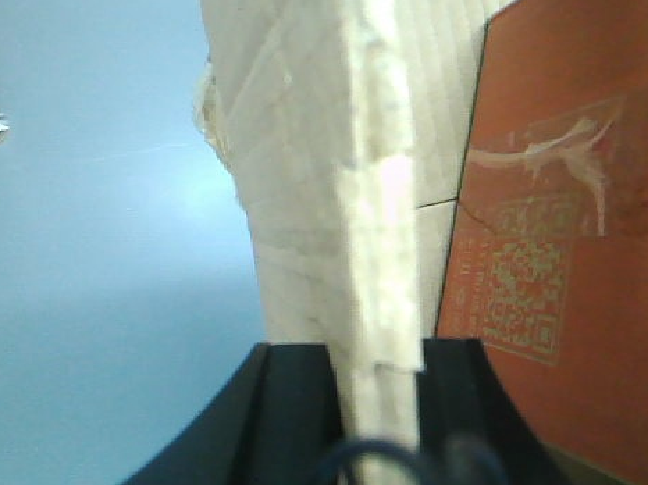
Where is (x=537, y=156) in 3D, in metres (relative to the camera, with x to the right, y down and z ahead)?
(0.076, -0.030, 0.238)

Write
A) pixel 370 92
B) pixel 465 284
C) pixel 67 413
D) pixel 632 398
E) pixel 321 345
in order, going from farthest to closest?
pixel 67 413 > pixel 465 284 > pixel 632 398 > pixel 321 345 > pixel 370 92

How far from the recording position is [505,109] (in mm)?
253

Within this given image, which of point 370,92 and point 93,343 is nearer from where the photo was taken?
point 370,92

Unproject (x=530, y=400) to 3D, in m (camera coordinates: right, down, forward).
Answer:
(0.071, 0.054, 0.238)

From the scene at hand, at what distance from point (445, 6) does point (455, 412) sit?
219 millimetres

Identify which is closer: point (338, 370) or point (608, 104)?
point (338, 370)

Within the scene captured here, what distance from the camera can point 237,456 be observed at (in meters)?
0.081

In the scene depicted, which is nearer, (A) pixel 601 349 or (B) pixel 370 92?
(B) pixel 370 92

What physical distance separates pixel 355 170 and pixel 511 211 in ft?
0.561

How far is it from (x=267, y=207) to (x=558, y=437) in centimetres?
14.0

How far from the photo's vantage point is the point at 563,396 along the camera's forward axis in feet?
0.737

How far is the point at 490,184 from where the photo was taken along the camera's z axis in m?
0.257

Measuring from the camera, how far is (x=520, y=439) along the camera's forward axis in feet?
0.277

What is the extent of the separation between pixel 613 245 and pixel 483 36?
109mm

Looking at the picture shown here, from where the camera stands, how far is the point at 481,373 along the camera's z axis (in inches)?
3.77

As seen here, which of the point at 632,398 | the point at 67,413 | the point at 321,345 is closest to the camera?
the point at 321,345

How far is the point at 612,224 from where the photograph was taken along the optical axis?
211mm

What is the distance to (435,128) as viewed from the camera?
10.78 inches

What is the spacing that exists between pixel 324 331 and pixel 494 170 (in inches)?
6.62

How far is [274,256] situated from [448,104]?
0.493 feet

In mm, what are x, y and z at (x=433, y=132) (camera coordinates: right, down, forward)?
(44, -45, 273)

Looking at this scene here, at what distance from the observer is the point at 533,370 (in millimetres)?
236
